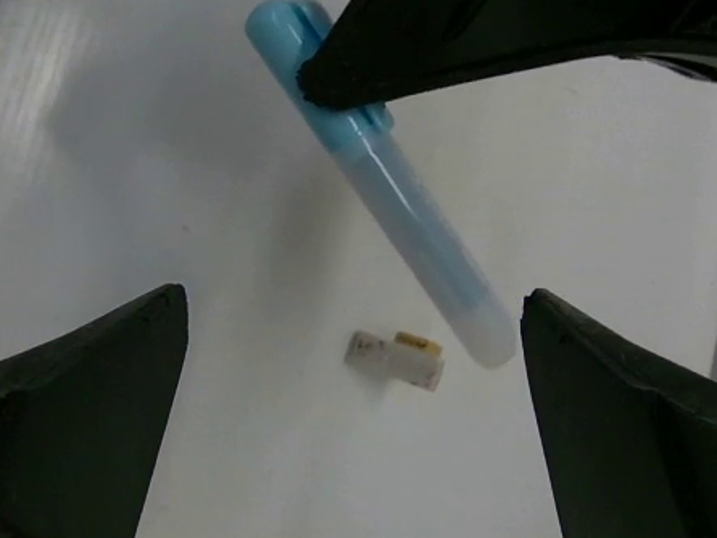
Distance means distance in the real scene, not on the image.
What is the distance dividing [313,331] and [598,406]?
0.289 metres

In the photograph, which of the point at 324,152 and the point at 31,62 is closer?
the point at 31,62

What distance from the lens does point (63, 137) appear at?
29.0cm

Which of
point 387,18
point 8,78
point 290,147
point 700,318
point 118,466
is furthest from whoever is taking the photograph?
point 700,318

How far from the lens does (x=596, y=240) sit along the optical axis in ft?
1.729

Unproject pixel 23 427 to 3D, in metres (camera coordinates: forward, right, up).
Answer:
(0.085, -0.044, -0.021)

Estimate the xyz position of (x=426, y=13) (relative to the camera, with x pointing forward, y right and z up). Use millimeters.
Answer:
(145, 16, 60)

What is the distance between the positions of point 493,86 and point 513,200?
0.085 m

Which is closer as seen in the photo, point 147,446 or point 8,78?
point 147,446

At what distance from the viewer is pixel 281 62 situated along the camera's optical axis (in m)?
0.159

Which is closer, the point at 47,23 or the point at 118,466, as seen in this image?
the point at 118,466

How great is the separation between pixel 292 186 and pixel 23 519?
285mm

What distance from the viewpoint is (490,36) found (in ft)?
0.474

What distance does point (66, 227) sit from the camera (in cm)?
29.7

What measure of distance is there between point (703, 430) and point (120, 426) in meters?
0.092

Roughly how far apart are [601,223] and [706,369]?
0.252 meters

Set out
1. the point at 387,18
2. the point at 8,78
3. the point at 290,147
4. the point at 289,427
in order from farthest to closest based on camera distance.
1. the point at 289,427
2. the point at 290,147
3. the point at 8,78
4. the point at 387,18

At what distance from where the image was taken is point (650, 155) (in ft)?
1.830

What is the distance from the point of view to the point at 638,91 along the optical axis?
53.7cm

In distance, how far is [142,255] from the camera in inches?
12.49

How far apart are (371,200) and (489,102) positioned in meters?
0.297

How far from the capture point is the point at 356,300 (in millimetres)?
394

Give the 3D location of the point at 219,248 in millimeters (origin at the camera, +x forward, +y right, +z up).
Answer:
(340, -74, 11)
